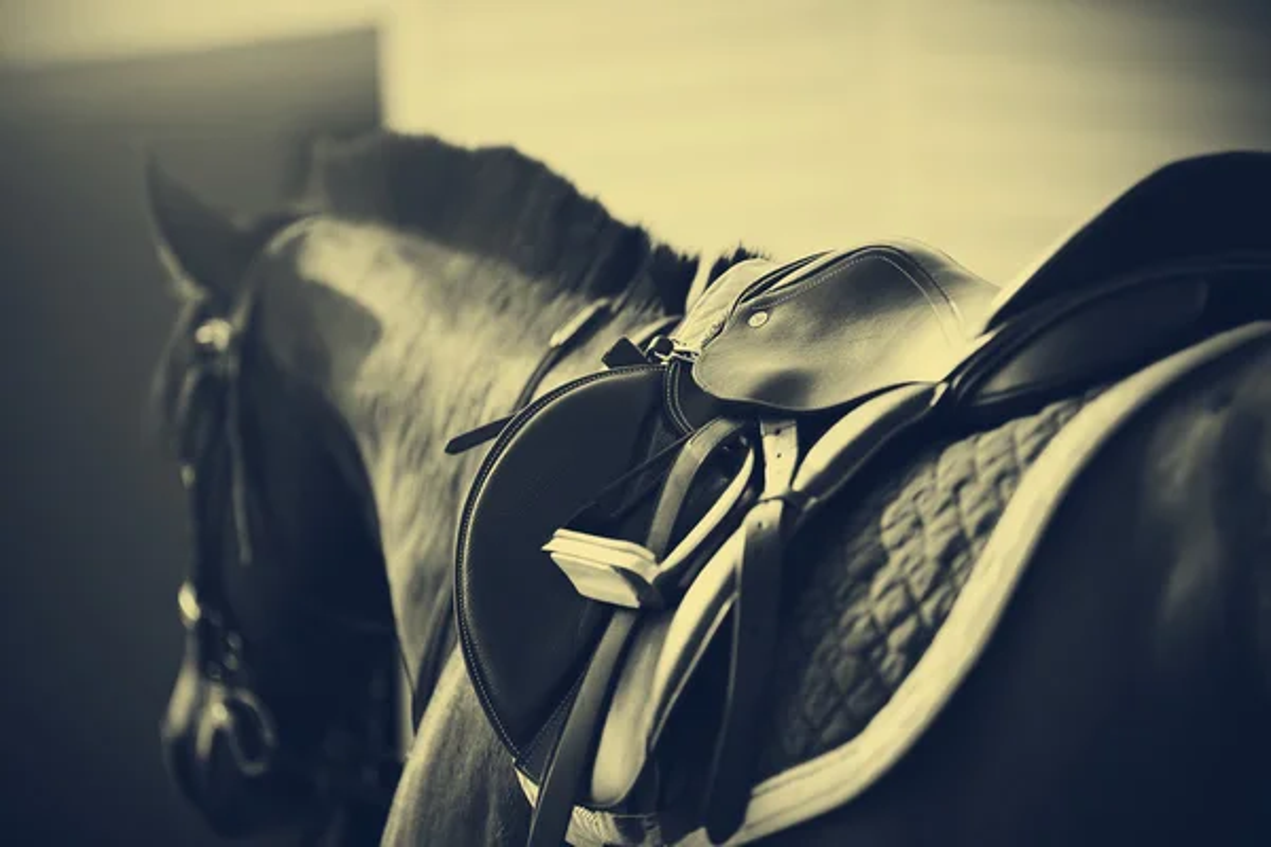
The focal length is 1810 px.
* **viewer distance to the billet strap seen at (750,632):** 1.32 m.
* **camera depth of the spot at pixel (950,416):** 1.34 m.
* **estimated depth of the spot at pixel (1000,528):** 1.27 m.
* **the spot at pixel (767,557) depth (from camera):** 1.33 m.
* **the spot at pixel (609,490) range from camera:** 1.48 m.
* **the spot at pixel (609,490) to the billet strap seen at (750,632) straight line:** 0.22 m.
